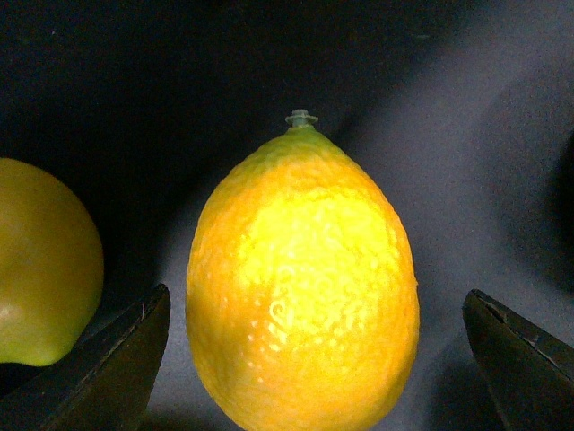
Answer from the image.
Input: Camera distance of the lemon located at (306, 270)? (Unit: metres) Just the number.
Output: 0.071
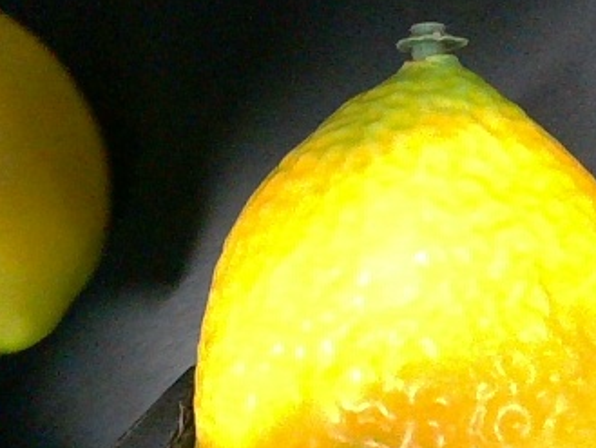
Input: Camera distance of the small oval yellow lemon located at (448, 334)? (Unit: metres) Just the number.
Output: 0.068
